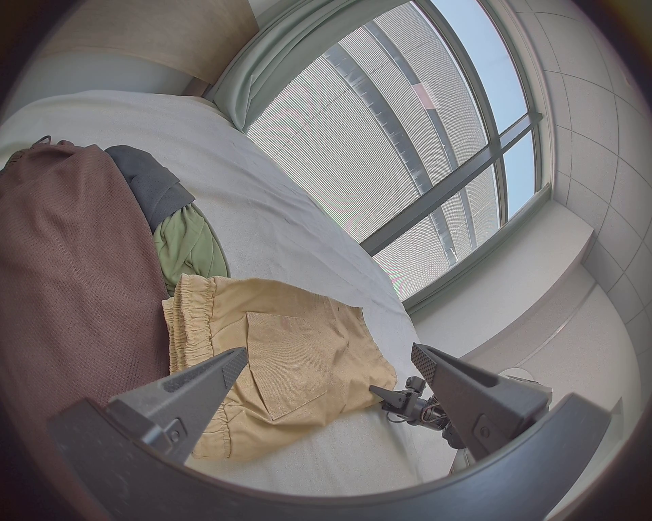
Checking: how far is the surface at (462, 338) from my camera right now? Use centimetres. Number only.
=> 147.7
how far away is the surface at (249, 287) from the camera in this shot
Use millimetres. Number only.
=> 186
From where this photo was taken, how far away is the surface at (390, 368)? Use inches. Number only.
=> 16.6
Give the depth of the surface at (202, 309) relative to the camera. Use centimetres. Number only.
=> 13.4
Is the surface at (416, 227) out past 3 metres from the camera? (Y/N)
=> N
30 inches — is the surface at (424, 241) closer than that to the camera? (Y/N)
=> N
